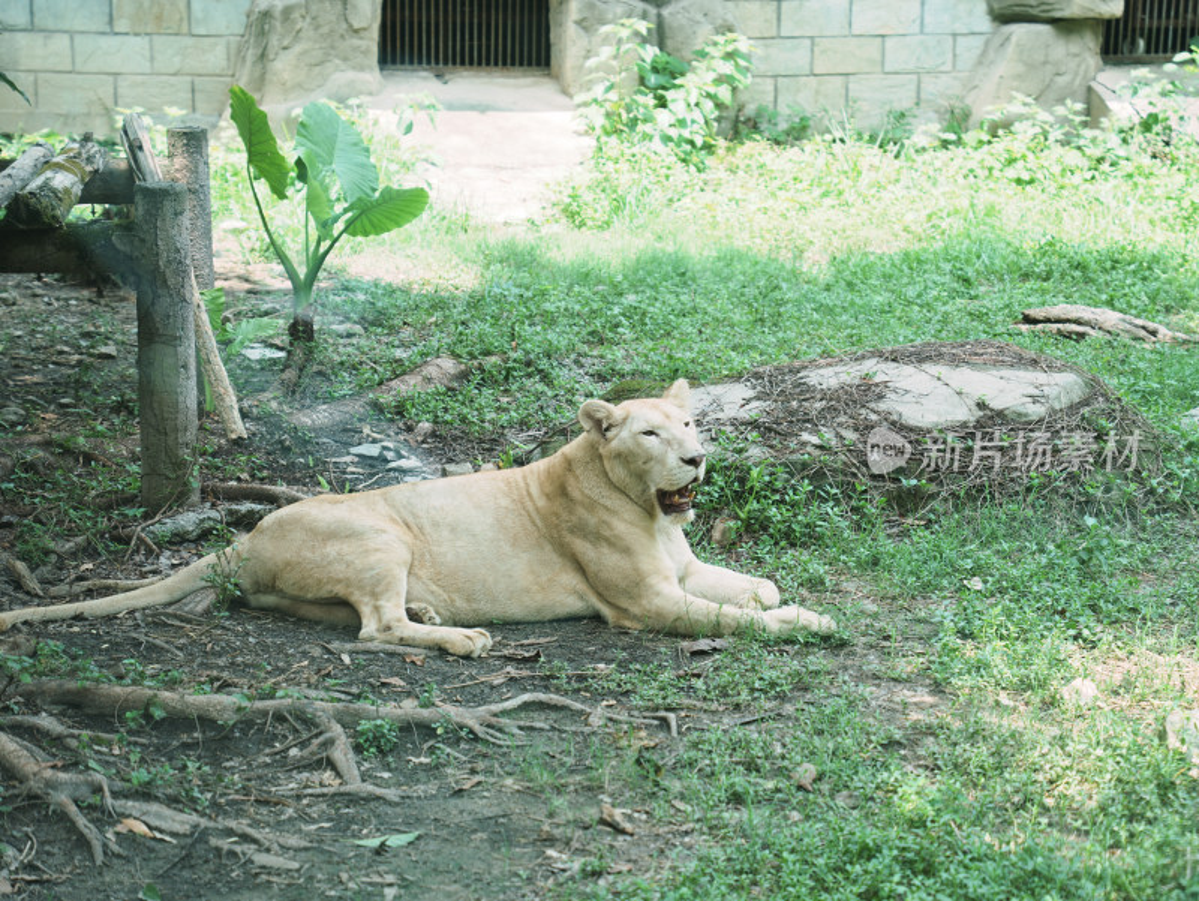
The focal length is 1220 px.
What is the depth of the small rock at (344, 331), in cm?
961.7
